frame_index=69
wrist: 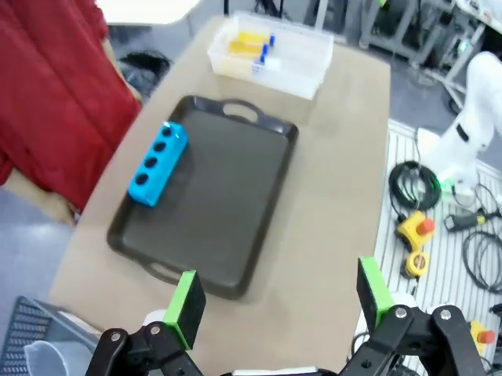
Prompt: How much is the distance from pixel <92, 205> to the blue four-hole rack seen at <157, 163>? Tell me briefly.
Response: 18.4 centimeters or so.

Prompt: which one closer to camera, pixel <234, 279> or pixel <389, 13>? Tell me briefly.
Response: Pixel <234, 279> is closer to the camera.

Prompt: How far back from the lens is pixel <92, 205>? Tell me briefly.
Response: It's about 54.4 centimeters away.

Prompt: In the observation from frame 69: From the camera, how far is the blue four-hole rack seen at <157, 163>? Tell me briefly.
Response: Close to 52.4 centimeters.

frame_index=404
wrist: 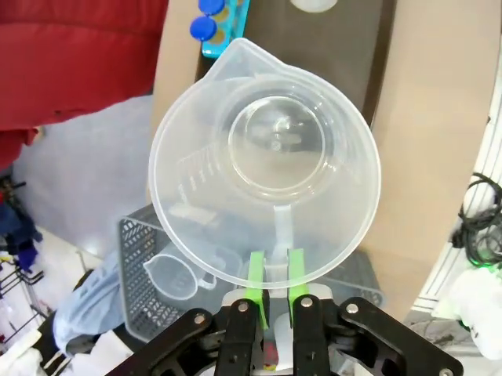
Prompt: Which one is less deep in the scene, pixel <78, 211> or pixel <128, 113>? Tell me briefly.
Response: Pixel <128, 113> sits closer.

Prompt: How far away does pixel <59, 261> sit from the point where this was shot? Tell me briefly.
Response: It's about 217.7 centimeters away.

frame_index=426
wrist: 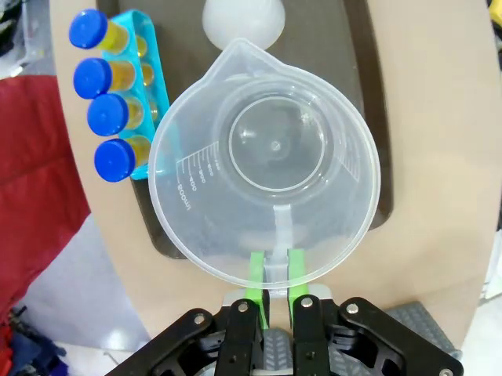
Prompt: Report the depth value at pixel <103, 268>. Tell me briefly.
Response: Depth: 149.1 centimeters.

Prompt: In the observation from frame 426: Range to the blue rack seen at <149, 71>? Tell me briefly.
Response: 25.1 centimeters or so.

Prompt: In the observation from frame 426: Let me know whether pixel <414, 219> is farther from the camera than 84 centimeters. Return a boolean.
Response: False

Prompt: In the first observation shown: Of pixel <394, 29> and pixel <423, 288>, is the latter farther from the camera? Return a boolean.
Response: False

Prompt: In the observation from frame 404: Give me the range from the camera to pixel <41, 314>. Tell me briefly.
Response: 265.5 centimeters.

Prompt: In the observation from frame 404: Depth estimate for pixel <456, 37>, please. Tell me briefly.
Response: I'd estimate 33.3 centimeters.

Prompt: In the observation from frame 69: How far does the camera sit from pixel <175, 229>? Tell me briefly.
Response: Looks like 53.2 centimeters.

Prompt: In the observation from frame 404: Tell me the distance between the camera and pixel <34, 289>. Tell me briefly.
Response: It's about 254.3 centimeters away.

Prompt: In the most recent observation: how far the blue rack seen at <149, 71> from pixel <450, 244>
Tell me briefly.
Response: Roughly 45.2 centimeters.

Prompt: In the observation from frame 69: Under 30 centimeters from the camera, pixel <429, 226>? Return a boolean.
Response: False

